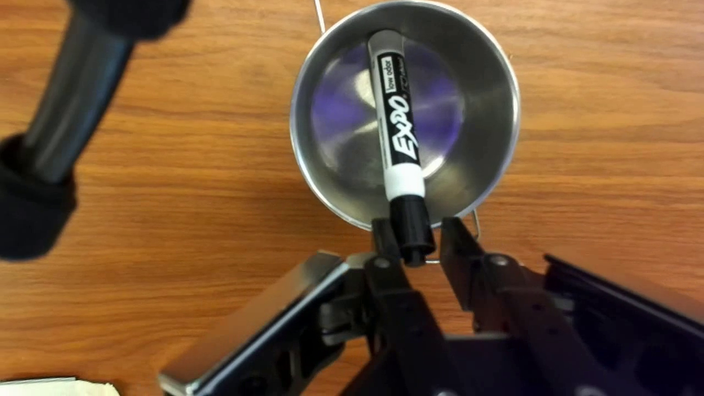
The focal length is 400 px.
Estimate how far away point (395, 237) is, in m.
0.15
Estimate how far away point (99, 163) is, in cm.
24.6
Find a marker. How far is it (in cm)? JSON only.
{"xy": [404, 183], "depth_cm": 17.0}
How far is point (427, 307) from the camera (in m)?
0.10
